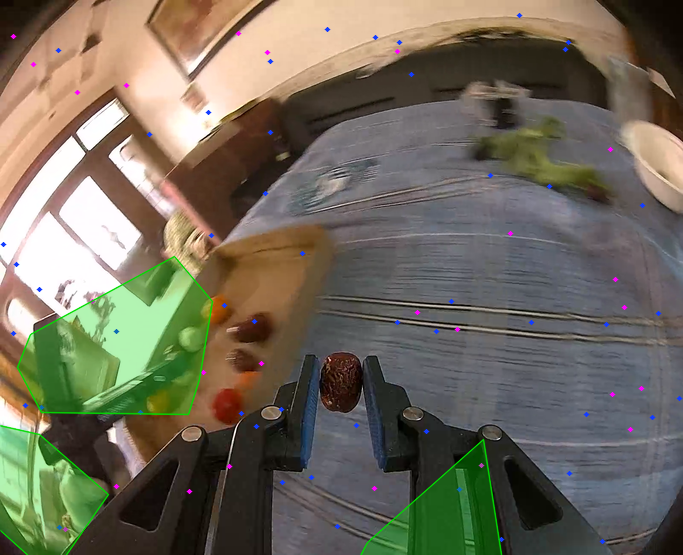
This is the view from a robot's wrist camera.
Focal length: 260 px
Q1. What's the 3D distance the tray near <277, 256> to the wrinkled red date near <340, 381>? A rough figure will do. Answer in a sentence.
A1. The distance is about 0.23 meters.

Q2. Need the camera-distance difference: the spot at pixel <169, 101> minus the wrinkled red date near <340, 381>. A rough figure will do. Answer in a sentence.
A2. The spot at pixel <169, 101> is farther by 1.65 meters.

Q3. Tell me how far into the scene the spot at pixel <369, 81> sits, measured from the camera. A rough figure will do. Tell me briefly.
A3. About 0.97 meters.

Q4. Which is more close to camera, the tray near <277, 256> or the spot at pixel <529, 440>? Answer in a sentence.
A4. The spot at pixel <529, 440> is closest.

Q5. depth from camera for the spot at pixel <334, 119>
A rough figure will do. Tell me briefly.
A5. 1.23 meters, roughly.

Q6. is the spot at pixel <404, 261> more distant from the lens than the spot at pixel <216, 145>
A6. no

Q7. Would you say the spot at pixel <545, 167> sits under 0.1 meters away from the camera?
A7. no

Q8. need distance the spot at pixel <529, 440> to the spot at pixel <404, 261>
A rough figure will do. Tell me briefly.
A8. Straight line: 0.17 meters.

